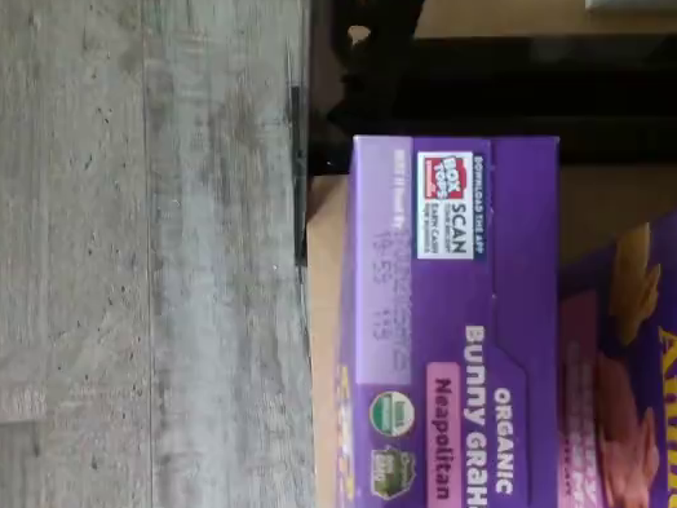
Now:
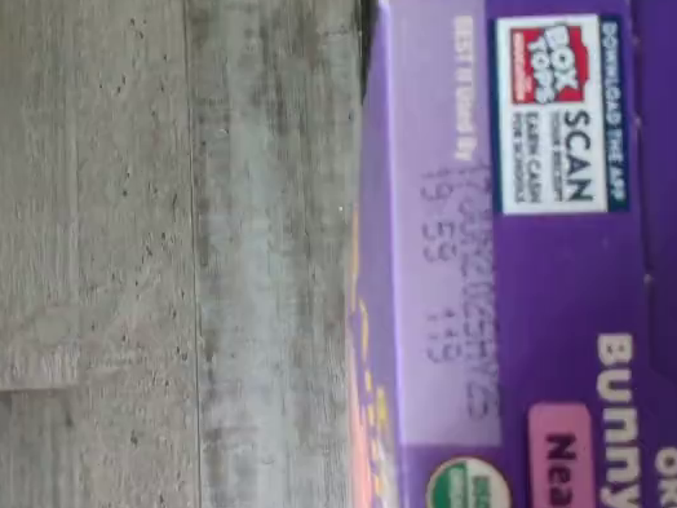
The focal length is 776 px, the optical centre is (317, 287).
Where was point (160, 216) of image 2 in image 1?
[121, 272]
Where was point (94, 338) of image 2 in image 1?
[60, 377]
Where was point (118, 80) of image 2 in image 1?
[86, 158]
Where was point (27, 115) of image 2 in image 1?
[5, 186]
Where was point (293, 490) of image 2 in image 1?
[233, 506]
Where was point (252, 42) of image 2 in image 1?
[201, 129]
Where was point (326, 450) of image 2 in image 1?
[261, 471]
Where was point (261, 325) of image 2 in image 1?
[207, 365]
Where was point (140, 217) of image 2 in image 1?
[103, 273]
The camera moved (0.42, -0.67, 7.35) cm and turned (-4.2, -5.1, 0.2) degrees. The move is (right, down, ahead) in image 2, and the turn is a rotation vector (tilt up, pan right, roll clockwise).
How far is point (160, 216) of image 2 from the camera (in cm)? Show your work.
In image 1: (121, 272)
Lens distortion: small
Corrected for the turn = (121, 272) rotated by (4.2, 5.1, -0.2) degrees = (192, 216)
Disparity in x = 192 − 160 = 32 px
Pixels from centre = 192 − 317 = -125 px
Depth = (focal length × move right − pixels from centre × move ahead) ÷ disparity = (776 × 0.42 − (-125) × 7.35) ÷ 32 = (325.92 − (-918.75)) ÷ 32 = 1244.67 ÷ 32 = 38.9 cm
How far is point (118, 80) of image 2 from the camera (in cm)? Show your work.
In image 1: (86, 158)
Lens distortion: small
Corrected for the turn = (86, 158) rotated by (4.2, 5.1, -0.2) degrees = (156, 103)
Disparity in x = 156 − 118 = 38 px
Pixels from centre = 156 − 317 = -161 px
Depth = (focal length × move right − pixels from centre × move ahead) ÷ disparity = (776 × 0.42 − (-161) × 7.35) ÷ 38 = (325.92 − (-1183.35)) ÷ 38 = 1509.27 ÷ 38 = 39.7 cm
